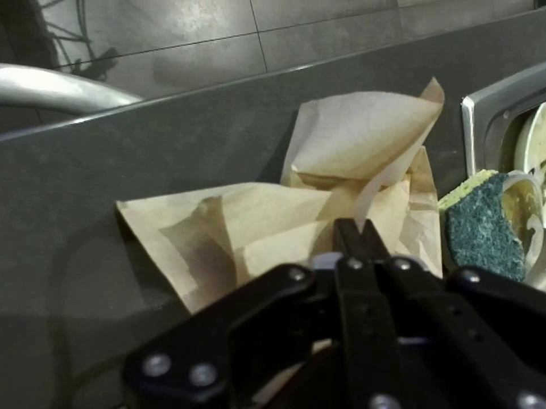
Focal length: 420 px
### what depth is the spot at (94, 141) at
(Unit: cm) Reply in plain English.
It's roughly 18.4 centimetres from the lens.

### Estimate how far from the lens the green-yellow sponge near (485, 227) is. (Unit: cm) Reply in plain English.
32.1 centimetres from the camera.

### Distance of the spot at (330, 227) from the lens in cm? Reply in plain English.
Approximately 17.6 centimetres.

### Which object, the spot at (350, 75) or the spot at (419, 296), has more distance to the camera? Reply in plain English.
That's the spot at (350, 75).

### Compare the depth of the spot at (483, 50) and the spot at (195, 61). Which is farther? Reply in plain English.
That's the spot at (195, 61).

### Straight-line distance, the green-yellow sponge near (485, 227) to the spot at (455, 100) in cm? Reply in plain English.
It's about 10.1 centimetres.

